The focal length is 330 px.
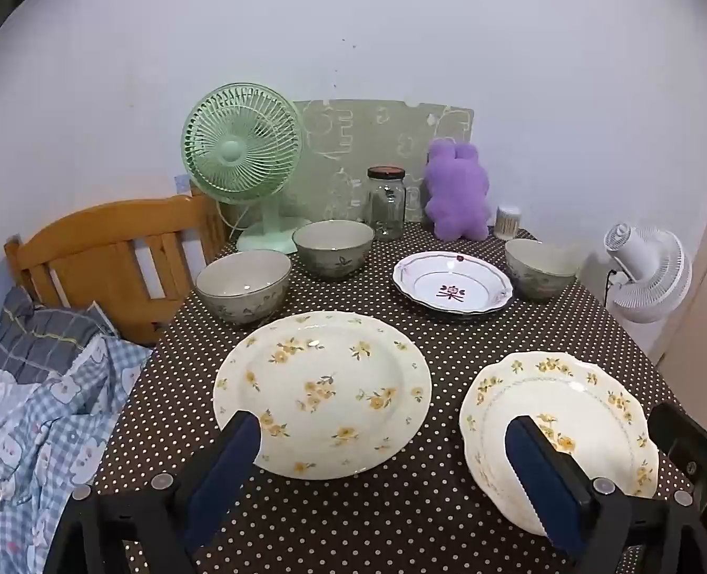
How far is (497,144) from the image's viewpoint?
0.65 metres

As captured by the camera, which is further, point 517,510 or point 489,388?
point 489,388

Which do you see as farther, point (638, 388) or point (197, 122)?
point (197, 122)

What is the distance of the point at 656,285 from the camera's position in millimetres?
550

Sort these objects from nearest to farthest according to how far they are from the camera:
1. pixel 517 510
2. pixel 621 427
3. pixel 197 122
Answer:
pixel 517 510 < pixel 621 427 < pixel 197 122

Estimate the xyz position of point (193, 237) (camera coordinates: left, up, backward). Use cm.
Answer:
(39.7, 13.1, -73.1)

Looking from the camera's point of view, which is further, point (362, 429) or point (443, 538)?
point (362, 429)

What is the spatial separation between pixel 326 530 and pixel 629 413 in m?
0.32

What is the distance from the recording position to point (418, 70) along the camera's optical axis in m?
0.57

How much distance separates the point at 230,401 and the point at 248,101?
0.42m

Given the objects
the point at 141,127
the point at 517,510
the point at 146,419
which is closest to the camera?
the point at 517,510

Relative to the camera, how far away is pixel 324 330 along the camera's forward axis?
36.0 centimetres

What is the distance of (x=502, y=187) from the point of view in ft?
2.30

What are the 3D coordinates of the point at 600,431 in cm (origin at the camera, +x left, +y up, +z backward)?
(-24.9, -14.0, -23.2)

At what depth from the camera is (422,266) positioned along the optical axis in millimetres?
505

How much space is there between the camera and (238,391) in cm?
27.9

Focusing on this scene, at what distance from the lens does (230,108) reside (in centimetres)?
42.0

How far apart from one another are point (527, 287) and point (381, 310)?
221 mm

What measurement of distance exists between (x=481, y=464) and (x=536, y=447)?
6.71 inches

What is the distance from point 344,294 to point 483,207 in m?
0.36

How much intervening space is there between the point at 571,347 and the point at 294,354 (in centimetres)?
35.8

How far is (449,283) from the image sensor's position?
0.48 m

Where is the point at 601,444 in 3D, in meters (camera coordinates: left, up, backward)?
(-0.243, -0.150, -0.220)
